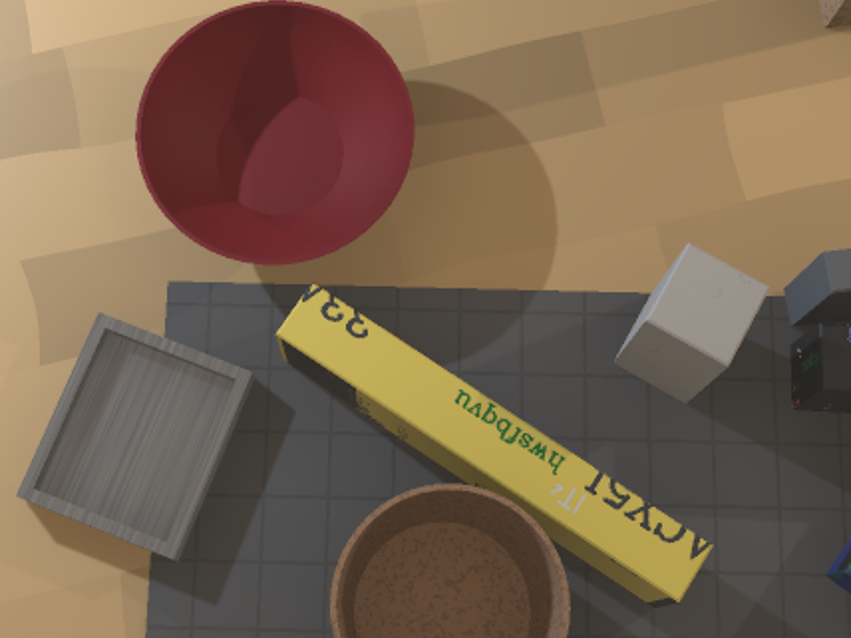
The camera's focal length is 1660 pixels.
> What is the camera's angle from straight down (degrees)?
12
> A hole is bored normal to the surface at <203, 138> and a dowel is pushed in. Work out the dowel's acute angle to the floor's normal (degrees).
43
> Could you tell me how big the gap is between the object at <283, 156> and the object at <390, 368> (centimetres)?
1.1
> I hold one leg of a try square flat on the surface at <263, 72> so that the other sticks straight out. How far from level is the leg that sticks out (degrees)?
46
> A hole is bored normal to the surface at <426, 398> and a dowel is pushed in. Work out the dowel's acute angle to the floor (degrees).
90
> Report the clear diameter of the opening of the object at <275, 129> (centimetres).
9.7
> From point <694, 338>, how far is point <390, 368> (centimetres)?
10.1
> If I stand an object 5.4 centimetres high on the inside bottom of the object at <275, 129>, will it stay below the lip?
no
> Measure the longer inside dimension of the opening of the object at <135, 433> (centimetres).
6.1
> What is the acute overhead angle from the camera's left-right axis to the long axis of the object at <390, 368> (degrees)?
33
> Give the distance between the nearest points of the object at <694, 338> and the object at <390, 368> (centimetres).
4.4
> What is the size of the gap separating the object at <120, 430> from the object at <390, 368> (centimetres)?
1.2
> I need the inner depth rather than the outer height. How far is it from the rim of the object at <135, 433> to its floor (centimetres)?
0.8
